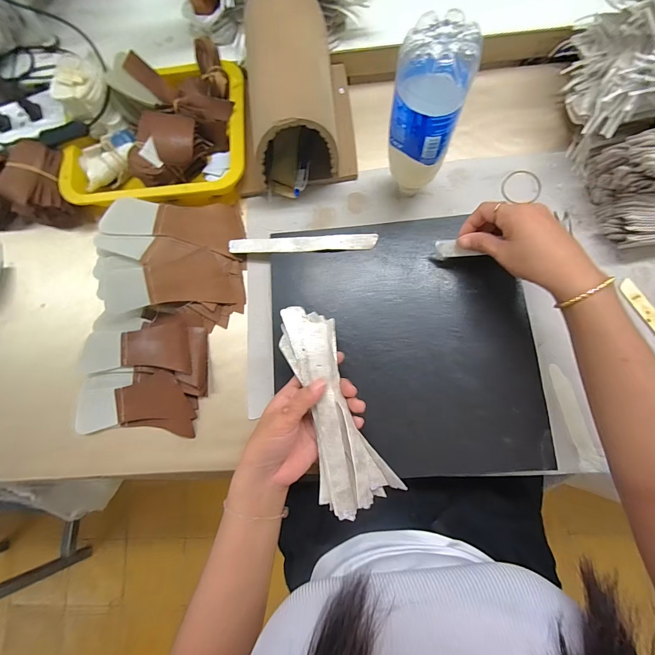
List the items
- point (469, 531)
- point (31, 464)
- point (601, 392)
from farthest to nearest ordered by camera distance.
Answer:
point (31, 464) → point (469, 531) → point (601, 392)

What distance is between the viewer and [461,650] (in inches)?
7.82

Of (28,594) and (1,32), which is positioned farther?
(28,594)

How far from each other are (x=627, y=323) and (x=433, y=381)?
181 mm

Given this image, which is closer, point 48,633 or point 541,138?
point 541,138

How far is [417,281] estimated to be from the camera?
0.41m

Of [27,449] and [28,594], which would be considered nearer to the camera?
[27,449]

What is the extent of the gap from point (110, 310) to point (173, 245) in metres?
0.12

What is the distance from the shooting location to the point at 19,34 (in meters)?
0.49

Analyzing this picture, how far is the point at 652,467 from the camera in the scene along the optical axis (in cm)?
27.3

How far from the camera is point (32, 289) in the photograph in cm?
47.8

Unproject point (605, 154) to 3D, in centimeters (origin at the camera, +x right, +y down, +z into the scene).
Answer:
(31.8, -19.7, 38.6)

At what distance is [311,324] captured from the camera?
34.0 centimetres

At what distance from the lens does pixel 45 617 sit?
3.472 ft

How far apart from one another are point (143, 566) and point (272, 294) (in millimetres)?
1181

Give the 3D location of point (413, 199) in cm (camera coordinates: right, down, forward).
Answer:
(11.6, -17.1, 45.3)

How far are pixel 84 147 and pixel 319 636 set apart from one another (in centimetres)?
61.6

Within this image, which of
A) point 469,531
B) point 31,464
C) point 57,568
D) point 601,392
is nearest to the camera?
point 601,392

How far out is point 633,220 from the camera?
1.248 feet

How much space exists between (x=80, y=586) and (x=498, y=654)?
4.639ft

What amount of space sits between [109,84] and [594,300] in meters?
0.60

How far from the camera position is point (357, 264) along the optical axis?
1.388 feet

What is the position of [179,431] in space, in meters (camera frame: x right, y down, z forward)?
(-0.185, 0.130, 0.423)
